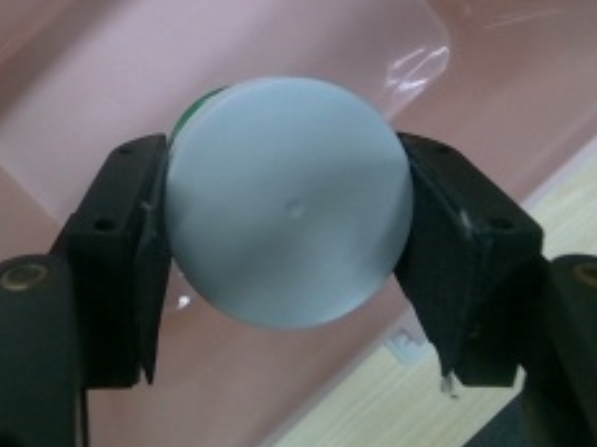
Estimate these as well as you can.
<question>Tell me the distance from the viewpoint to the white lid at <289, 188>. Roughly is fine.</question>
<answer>0.09 m</answer>
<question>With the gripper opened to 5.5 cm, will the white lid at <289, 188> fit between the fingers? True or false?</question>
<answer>true</answer>
